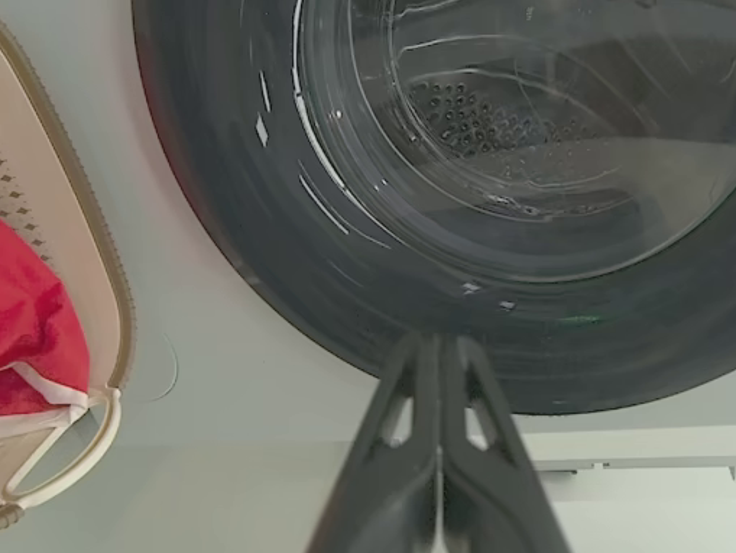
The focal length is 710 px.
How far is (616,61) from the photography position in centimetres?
43.5

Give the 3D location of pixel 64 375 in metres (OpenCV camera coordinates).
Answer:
(-0.203, 0.068, 0.500)

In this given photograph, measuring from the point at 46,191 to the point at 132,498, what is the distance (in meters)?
0.376

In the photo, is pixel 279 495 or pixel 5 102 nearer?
pixel 5 102

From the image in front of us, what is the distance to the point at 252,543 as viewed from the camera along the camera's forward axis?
974mm

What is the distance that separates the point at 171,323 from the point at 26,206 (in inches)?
5.29

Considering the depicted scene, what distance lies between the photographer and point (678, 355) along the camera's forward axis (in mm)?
439

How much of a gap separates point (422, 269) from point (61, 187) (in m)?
0.251

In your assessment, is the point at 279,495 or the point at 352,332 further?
the point at 279,495

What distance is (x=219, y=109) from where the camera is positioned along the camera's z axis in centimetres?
44.1

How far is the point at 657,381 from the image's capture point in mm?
445

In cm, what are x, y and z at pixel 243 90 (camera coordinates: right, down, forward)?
(-7.3, -11.1, 43.8)

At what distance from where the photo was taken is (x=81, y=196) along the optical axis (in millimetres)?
509

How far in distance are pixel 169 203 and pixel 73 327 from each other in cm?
10.9

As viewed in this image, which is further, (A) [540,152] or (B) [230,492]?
(B) [230,492]

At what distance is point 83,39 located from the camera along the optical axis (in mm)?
479

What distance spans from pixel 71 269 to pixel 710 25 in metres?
0.457

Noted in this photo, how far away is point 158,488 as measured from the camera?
31.12 inches

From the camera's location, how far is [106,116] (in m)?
0.500

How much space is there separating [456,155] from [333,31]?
0.115 meters

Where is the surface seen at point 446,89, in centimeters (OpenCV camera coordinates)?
(5.4, -12.5, 47.5)
